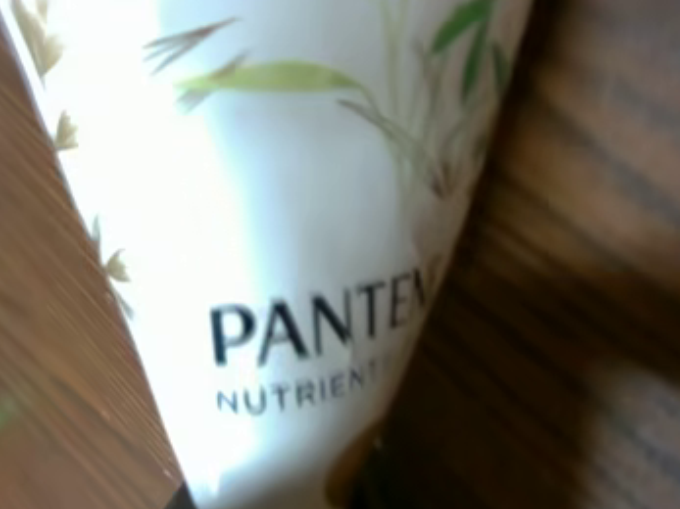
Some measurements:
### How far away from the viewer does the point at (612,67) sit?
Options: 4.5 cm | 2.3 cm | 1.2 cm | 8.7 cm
8.7 cm

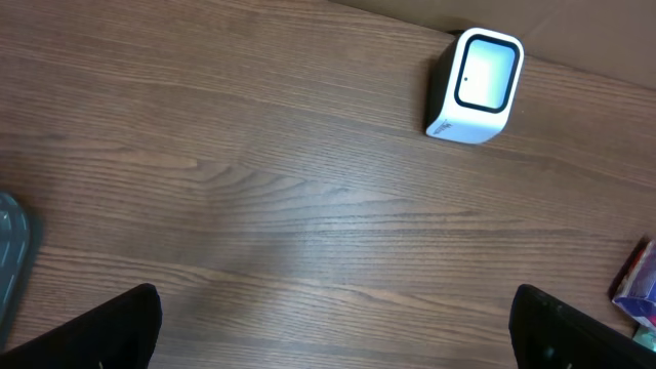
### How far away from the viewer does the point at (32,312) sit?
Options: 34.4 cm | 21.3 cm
34.4 cm

